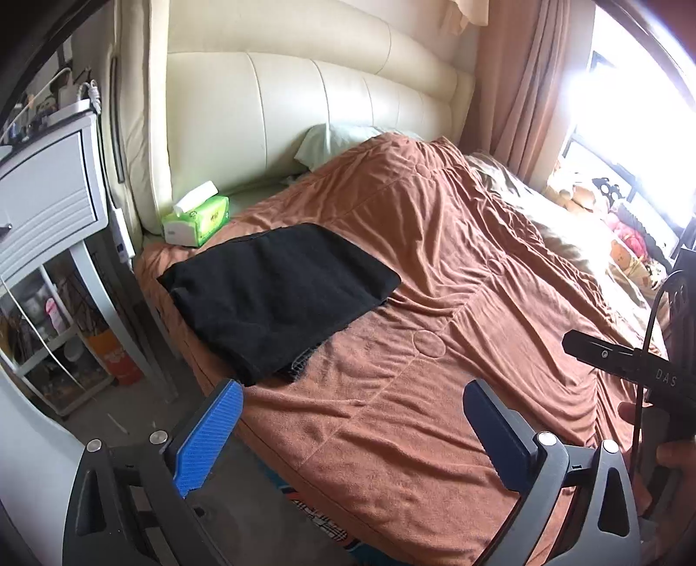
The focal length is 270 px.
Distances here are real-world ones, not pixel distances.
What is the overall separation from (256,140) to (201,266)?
397 mm

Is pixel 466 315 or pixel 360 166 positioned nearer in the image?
pixel 466 315

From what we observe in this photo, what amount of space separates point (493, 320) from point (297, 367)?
0.390 meters

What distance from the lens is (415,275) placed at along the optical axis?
51.8cm

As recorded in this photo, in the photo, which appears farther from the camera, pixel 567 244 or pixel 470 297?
pixel 567 244

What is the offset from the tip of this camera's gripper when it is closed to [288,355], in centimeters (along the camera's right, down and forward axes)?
(-6.6, 2.5, 15.8)

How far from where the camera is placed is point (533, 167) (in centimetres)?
118.9

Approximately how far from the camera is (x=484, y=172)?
950mm

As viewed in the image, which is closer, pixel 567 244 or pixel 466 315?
pixel 466 315

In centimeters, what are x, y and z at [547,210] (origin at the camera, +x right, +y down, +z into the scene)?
(93.7, -43.4, 95.1)

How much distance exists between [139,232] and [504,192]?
4.122 ft

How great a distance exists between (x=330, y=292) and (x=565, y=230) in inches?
43.85

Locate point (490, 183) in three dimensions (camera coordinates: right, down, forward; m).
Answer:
(0.586, -0.488, 0.913)

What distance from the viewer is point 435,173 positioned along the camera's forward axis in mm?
648

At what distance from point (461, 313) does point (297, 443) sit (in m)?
0.367

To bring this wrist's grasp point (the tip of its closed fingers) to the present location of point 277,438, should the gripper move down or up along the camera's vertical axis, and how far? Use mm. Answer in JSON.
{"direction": "down", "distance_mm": 109}

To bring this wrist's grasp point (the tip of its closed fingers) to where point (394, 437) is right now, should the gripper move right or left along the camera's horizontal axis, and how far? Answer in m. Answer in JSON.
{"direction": "right", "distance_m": 0.054}

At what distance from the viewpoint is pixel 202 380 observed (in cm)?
29.6

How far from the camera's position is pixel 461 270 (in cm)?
58.0

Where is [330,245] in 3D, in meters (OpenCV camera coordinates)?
(-0.030, -0.098, 0.457)

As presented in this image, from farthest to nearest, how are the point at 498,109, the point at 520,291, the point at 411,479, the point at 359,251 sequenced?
the point at 498,109 → the point at 520,291 → the point at 359,251 → the point at 411,479

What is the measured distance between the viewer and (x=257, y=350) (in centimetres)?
28.0

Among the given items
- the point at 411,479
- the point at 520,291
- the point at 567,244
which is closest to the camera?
the point at 411,479

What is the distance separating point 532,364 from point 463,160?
0.737 metres

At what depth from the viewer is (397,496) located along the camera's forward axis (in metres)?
0.224

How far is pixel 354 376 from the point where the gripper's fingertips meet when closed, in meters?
0.211

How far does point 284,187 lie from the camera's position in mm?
728
